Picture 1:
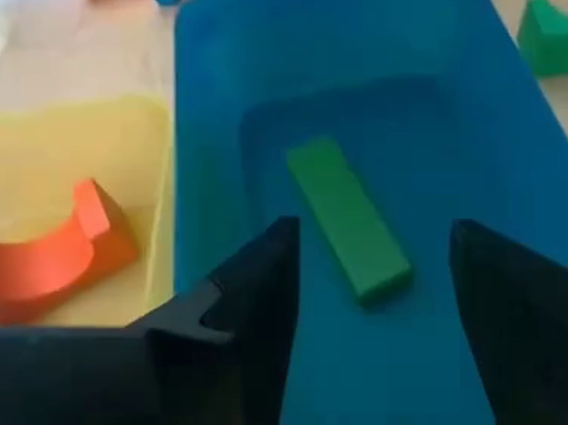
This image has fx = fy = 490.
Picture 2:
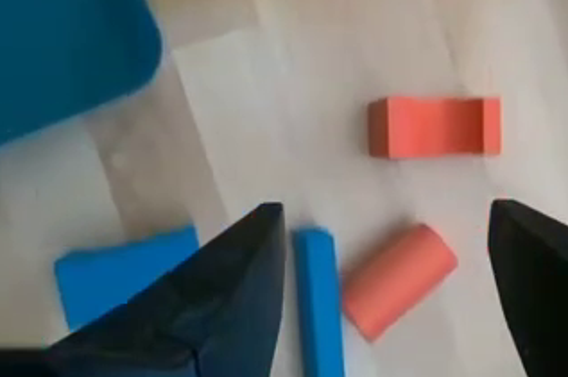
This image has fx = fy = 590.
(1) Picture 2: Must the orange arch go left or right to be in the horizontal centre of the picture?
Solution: Left.
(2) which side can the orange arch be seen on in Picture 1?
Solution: Left.
